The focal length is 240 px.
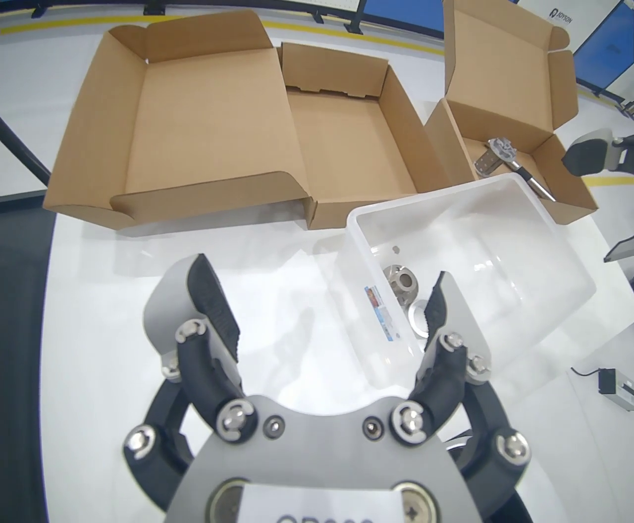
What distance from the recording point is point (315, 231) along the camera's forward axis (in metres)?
0.33

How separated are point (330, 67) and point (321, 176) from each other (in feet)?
0.73

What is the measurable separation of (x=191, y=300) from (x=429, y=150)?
408mm

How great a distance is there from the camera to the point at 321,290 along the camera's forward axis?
303 millimetres

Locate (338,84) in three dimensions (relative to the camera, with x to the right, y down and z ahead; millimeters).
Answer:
(40, -338, 438)

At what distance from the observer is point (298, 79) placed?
0.42 metres

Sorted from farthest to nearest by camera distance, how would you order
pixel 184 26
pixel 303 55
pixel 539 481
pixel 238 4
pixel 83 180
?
pixel 238 4 → pixel 303 55 → pixel 184 26 → pixel 539 481 → pixel 83 180

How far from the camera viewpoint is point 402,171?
0.41 metres

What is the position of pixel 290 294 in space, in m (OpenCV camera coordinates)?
(-0.032, 0.040, 0.292)

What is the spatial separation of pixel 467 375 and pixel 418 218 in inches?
11.07

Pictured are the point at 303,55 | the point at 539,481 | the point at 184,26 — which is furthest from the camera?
the point at 303,55

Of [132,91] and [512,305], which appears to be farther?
[512,305]

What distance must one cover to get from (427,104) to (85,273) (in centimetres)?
70.5

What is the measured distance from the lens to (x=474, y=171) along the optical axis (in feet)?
1.16

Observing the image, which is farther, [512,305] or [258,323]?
[512,305]

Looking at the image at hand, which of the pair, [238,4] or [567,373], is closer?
[567,373]

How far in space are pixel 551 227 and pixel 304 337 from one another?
0.36 metres

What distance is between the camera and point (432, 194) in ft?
0.93

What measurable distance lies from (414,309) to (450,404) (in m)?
0.26

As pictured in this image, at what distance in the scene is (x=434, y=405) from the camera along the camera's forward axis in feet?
0.21

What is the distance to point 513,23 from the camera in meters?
0.44

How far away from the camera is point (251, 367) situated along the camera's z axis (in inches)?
9.99

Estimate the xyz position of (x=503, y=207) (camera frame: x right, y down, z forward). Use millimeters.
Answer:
(292, -85, 357)
